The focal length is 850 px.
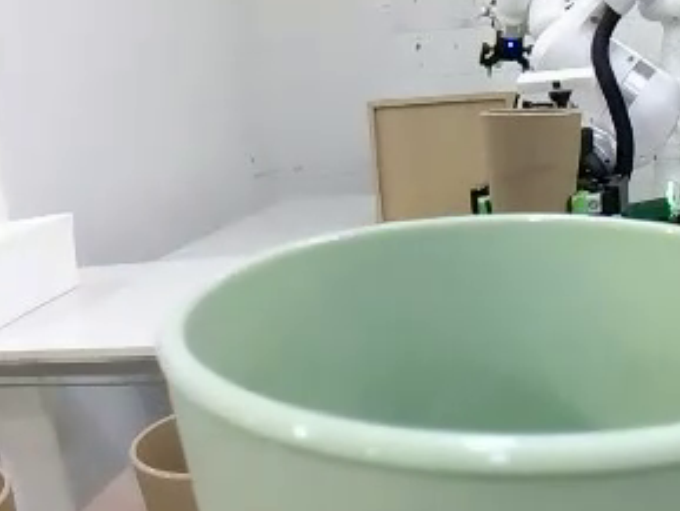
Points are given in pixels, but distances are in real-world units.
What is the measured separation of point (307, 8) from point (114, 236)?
1564 millimetres

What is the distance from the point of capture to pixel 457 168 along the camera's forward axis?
7.575 feet

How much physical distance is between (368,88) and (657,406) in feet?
11.717

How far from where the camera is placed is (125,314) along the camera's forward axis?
4.772ft

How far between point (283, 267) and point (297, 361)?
0.012 meters

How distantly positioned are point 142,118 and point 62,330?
4.567 ft

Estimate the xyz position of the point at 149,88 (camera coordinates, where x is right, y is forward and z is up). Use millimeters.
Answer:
(-616, 2681, 541)

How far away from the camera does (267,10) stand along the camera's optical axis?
11.683 ft

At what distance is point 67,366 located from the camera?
1335mm

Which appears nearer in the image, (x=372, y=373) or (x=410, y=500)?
(x=410, y=500)

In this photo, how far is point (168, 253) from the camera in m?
2.808

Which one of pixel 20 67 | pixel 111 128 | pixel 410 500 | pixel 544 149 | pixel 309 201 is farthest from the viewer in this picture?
pixel 309 201

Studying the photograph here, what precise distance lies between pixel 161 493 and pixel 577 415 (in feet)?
0.887

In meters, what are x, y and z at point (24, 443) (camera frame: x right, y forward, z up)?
(-0.824, 2.073, -0.466)

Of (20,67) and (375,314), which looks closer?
(375,314)

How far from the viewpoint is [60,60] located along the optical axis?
218.5 centimetres

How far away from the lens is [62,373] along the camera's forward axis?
4.469ft

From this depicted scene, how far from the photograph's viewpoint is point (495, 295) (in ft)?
0.384

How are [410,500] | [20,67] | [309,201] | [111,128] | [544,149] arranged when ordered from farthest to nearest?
1. [309,201]
2. [111,128]
3. [20,67]
4. [544,149]
5. [410,500]

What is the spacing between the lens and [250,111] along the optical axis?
11.794 ft

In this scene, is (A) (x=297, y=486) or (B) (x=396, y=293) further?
(B) (x=396, y=293)

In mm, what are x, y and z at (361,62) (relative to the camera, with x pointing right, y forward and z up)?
(80, 3582, 823)
